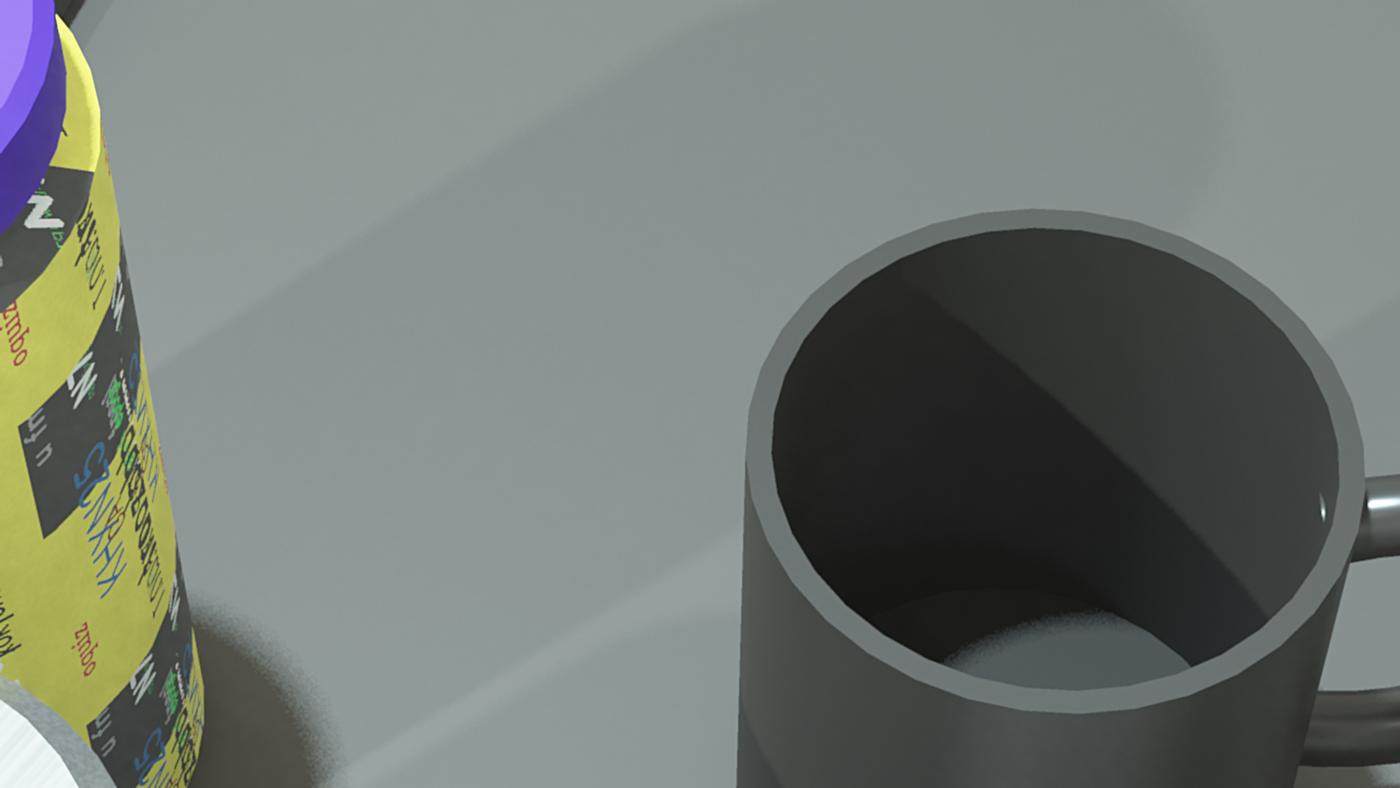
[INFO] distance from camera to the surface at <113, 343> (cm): 44.5
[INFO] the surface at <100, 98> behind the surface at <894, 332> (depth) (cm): 11.2
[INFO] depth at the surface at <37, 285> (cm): 41.8
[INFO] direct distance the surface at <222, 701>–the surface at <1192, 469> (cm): 13.6
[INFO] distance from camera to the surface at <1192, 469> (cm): 50.3
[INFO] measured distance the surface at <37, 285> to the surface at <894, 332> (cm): 11.7
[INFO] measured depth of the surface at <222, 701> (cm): 53.4
